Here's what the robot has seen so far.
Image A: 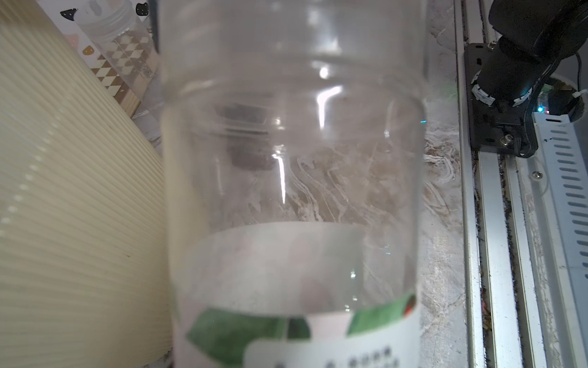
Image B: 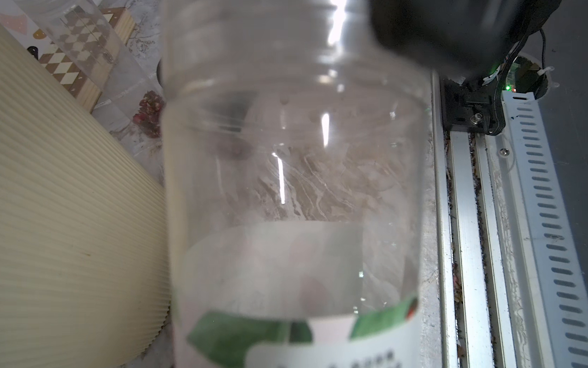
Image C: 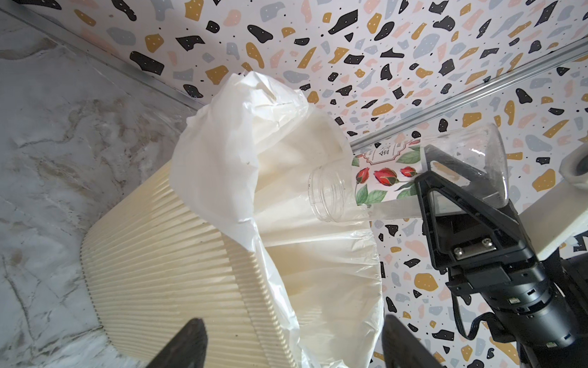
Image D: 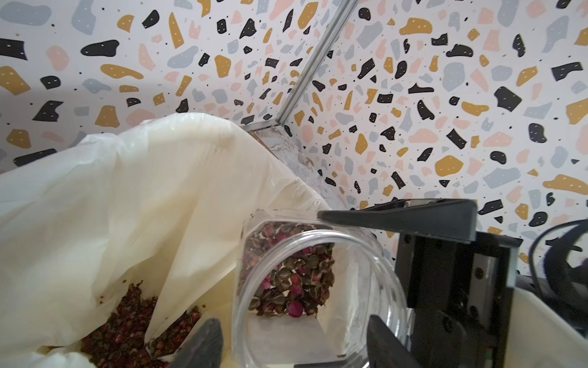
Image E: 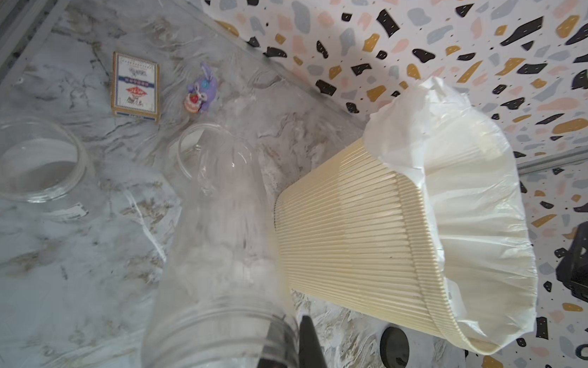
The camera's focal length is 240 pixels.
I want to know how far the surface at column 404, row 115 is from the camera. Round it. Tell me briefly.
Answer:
22 centimetres.
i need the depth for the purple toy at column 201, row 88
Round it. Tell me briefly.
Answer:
Roughly 39 centimetres.
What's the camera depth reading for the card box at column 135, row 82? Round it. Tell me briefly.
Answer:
37 centimetres.
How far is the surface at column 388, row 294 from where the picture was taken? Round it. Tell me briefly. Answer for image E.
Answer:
Roughly 24 centimetres from the viewpoint.
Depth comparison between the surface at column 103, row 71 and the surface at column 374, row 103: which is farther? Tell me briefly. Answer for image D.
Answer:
The surface at column 374, row 103 is the farther one.
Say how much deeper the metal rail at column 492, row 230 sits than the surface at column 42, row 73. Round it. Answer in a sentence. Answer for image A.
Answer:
The metal rail at column 492, row 230 is 14 centimetres farther back.
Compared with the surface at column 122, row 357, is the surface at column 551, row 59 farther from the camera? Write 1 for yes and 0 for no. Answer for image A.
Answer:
1
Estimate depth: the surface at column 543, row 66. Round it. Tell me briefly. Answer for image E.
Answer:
Approximately 49 centimetres.
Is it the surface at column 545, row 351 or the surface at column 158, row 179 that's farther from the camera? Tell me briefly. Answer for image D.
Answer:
The surface at column 158, row 179 is further.
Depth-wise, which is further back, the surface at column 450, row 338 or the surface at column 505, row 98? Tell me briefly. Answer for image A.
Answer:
The surface at column 505, row 98, I'd say.
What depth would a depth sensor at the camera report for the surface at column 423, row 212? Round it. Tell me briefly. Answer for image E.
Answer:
20 centimetres from the camera.
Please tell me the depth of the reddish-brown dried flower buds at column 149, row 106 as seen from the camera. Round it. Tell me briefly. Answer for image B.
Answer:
It's roughly 33 centimetres from the lens.
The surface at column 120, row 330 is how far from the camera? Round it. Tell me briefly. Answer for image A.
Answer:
Somewhere near 14 centimetres.
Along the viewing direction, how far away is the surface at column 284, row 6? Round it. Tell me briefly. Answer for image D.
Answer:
Its depth is about 54 centimetres.
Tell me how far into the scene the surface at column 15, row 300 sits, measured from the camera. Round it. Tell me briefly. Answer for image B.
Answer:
Approximately 10 centimetres.
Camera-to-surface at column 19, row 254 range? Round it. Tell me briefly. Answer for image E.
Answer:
It's 27 centimetres away.
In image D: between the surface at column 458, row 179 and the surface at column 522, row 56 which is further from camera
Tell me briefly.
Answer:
The surface at column 458, row 179 is further away.
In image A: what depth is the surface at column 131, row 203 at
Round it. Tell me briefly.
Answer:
That's 17 centimetres.
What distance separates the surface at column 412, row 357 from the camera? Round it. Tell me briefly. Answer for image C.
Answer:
Around 7 centimetres.
